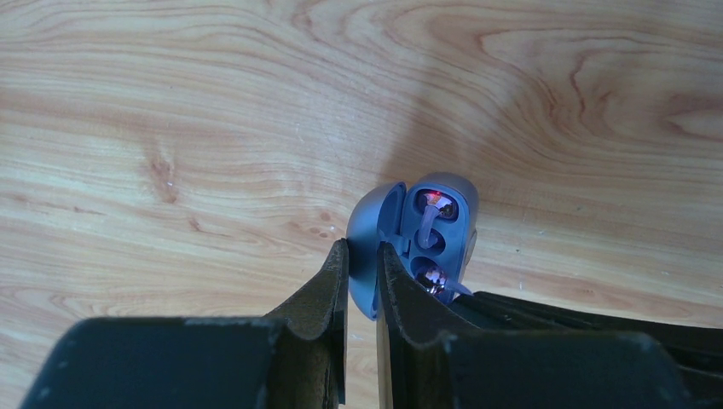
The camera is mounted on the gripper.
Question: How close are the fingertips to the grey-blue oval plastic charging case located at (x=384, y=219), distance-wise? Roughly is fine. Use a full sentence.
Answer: The distance from the fingertips to the grey-blue oval plastic charging case is 2 centimetres.

